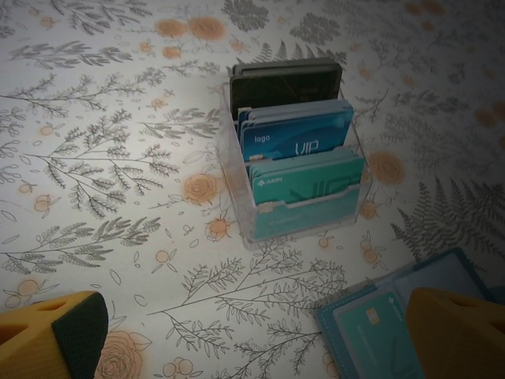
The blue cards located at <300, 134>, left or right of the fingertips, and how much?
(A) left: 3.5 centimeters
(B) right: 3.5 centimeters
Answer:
(B)
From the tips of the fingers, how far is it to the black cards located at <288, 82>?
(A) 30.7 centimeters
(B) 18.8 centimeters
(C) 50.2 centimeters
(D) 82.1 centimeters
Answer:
(B)
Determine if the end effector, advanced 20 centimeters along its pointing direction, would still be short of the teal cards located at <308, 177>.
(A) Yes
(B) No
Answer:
(B)
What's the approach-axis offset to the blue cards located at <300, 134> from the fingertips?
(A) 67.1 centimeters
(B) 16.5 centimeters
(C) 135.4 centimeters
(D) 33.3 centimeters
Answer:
(B)
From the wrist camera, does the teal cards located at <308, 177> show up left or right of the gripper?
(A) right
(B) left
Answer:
(A)
